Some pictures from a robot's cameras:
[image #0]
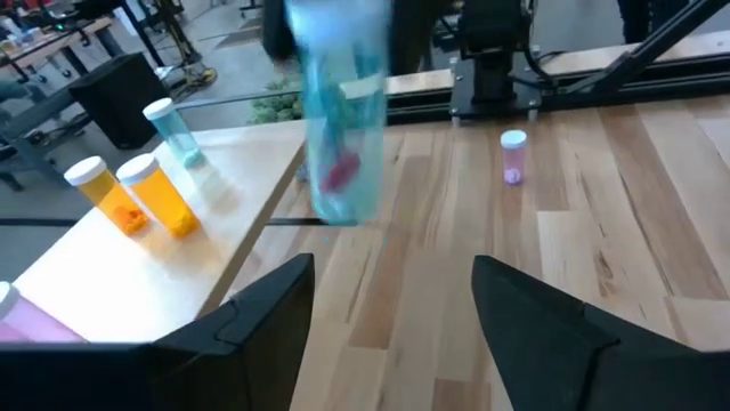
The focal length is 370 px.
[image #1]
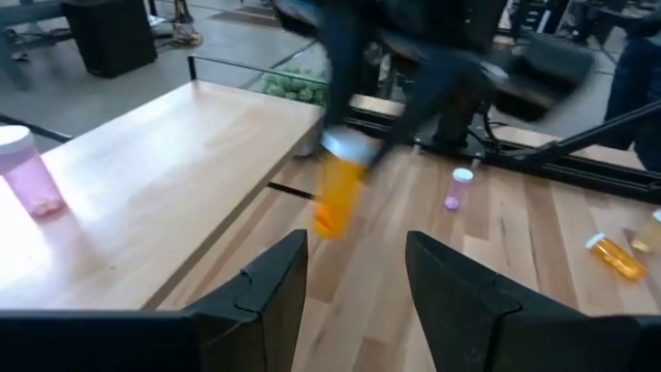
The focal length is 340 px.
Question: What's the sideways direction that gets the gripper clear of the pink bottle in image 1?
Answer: left

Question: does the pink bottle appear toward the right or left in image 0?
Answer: right

